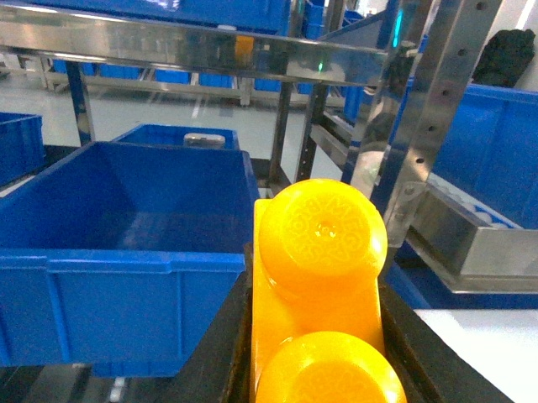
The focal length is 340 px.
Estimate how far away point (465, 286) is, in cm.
47.2
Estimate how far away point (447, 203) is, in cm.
48.5
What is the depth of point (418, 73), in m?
0.461
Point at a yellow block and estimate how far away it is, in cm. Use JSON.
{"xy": [320, 234], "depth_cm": 6.9}
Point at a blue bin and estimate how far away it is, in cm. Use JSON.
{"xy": [21, 140], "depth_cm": 101.8}
